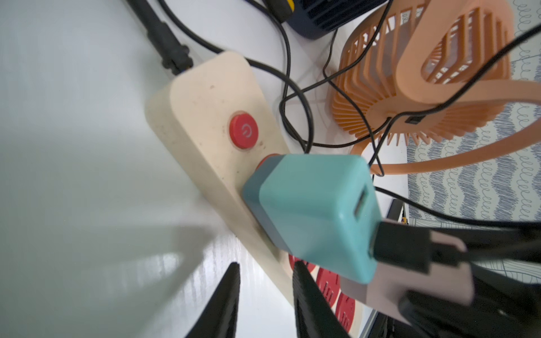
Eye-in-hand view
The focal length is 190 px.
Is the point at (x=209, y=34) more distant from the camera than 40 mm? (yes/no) Yes
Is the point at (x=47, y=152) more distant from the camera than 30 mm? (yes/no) Yes
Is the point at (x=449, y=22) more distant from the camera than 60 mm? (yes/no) Yes
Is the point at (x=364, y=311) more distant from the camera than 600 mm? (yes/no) No
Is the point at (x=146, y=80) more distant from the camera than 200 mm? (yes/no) No
